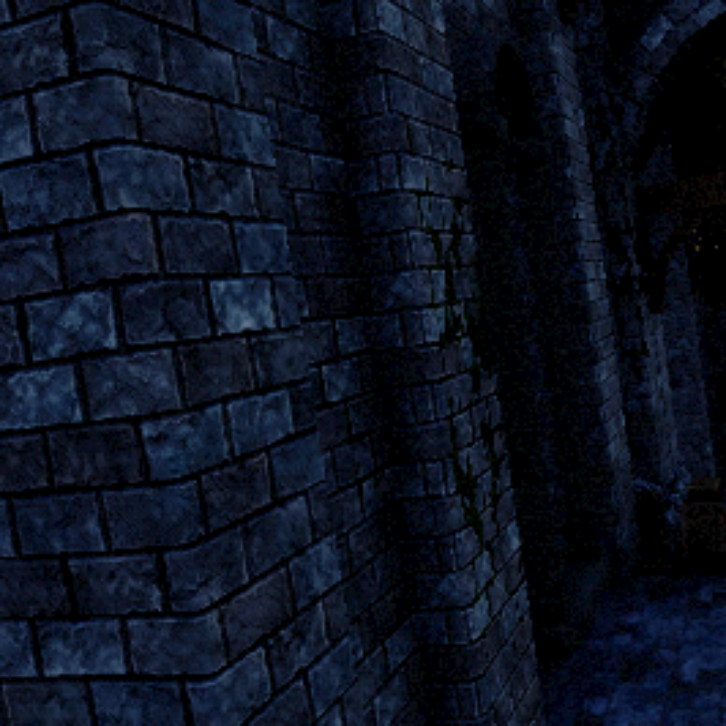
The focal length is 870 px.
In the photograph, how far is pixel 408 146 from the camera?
4.25 meters

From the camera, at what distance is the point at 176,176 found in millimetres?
2658

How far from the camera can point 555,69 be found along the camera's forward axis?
750 cm

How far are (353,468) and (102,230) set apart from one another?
1.83 metres

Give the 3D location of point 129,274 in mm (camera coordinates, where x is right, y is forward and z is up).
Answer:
(-604, 2500, 242)

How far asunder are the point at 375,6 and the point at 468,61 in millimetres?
1855

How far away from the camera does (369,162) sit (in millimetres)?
4211

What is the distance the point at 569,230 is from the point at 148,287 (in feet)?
18.8

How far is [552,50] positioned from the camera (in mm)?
7495

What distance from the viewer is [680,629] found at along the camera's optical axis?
6.66m

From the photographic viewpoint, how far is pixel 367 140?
4.20m

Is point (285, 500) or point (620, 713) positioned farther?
point (620, 713)

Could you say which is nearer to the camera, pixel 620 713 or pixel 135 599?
pixel 135 599

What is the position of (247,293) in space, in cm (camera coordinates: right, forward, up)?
(-35, 291, 23)

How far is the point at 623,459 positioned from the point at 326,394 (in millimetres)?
5205

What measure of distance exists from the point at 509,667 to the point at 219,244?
3.02 m

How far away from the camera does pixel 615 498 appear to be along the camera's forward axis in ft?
25.3

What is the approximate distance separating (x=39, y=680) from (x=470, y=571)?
214cm

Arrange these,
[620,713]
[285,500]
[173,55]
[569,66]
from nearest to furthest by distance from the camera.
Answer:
[173,55], [285,500], [620,713], [569,66]

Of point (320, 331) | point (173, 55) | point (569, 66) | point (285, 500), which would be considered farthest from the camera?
point (569, 66)

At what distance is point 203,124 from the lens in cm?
280

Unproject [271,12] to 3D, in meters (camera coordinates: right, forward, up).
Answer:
(-0.36, 3.83, 1.50)

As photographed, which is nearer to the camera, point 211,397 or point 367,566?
point 211,397
